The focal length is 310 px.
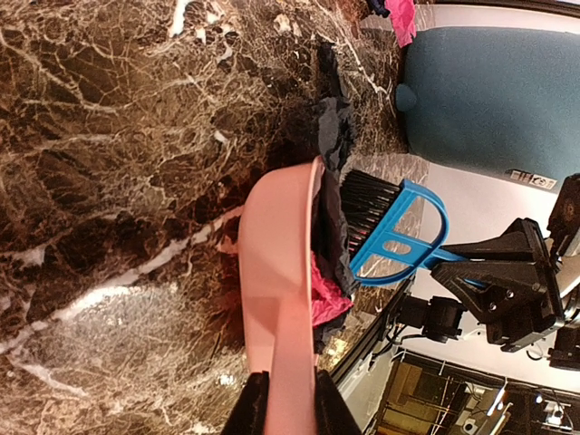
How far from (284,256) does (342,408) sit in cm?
6.6

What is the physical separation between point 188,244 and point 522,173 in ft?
1.254

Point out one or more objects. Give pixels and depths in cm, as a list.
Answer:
- brush [399,235]: 19.5 cm
- handle [284,362]: 8.8 cm

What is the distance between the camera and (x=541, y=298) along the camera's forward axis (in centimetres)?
17.1

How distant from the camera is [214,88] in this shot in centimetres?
12.9

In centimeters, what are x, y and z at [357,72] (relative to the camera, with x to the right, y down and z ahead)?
(6.6, -12.8, 25.0)

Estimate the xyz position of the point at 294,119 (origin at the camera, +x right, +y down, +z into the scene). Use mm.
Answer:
(8, -61, 185)

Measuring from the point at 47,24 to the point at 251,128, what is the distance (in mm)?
108

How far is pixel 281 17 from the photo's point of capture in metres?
0.154

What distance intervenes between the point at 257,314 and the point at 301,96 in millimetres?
133

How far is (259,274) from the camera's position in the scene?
128 mm

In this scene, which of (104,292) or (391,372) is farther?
(391,372)

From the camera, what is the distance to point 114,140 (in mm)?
97

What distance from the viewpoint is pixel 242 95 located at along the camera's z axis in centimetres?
14.5

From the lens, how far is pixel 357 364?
1.465 ft

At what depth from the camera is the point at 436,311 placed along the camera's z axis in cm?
53.9

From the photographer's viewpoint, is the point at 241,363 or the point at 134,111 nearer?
the point at 134,111

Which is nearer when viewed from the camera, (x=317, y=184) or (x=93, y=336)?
(x=93, y=336)
